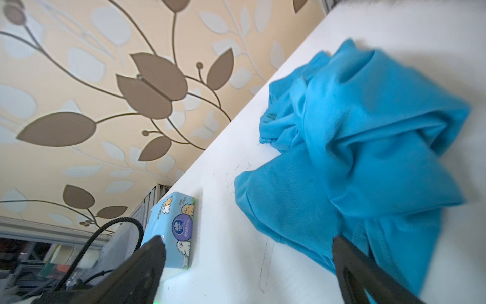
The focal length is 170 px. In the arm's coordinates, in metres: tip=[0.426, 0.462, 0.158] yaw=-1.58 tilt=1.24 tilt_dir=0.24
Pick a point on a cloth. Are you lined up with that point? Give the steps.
Cloth: at (360, 122)
Going straight down, the gripper lands at: (323, 270)
Offset right in the picture ~ 0.086 m
Offset up in the picture ~ 0.102 m
Picture right, in the arm's axes = (cos(yaw), sin(yaw)) = (cos(-1.58), sin(-1.58)) = (-0.009, -1.000)
Picture up, in the arm's axes = (-sin(yaw), cos(yaw)) = (1.000, -0.009)
Move = offset right * picture right + offset up * picture up = 0.086 * (-0.009, -1.000) + 0.102 * (1.000, -0.009) = (0.101, -0.087) m
New position = tip + move = (0.426, 0.462) + (0.101, -0.087) = (0.527, 0.375) m
Distance to move = sqrt(0.101**2 + (-0.087)**2) = 0.133 m
Lined up (within 0.02 m)? 0.133 >= 0.02, so no
